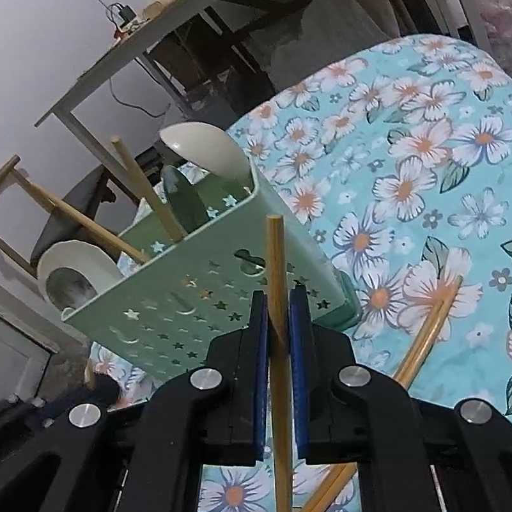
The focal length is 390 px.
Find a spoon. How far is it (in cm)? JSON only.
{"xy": [200, 142], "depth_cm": 22.4}
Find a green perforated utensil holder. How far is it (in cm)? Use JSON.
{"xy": [160, 319], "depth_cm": 26.6}
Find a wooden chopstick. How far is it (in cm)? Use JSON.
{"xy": [338, 475], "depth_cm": 20.7}
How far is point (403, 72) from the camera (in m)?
0.474
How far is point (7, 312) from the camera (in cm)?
135.0
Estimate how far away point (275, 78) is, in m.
1.196
